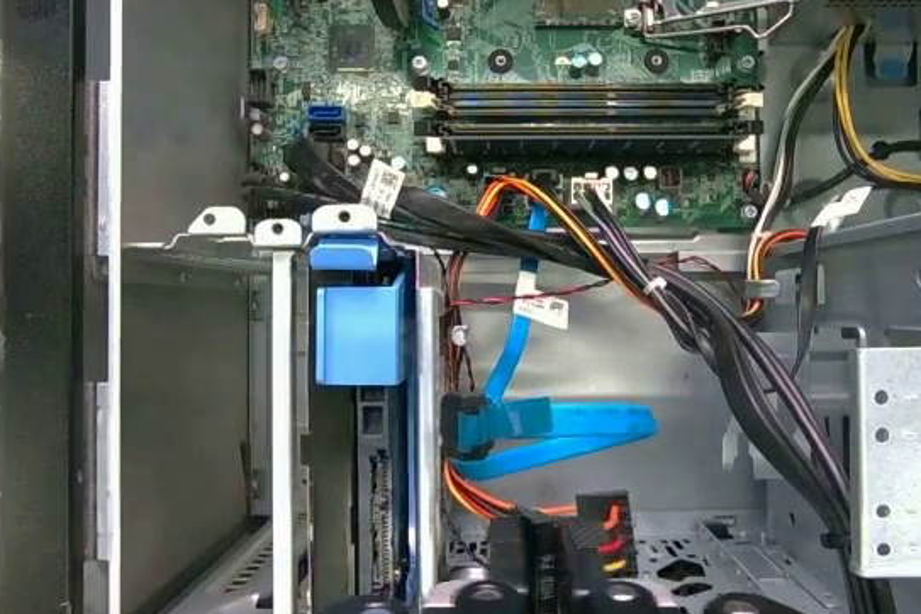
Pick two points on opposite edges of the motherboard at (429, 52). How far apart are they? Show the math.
Real size: about 24.4 cm
Opposite edges: (251, 52), (760, 52)
Apparent size = 760 - 251 = 509 px
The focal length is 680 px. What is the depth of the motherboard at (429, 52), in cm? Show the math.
Depth = focal length * real size / apparent size = 680 * 24.4 / 509 = 32.6 cm
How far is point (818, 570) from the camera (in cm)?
27.2
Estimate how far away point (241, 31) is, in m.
0.31
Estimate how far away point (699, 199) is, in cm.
32.2
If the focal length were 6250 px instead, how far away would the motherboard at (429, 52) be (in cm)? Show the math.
Depth = focal length * real size / apparent size = 6250 * 24.4 / 509 = 299.6 cm
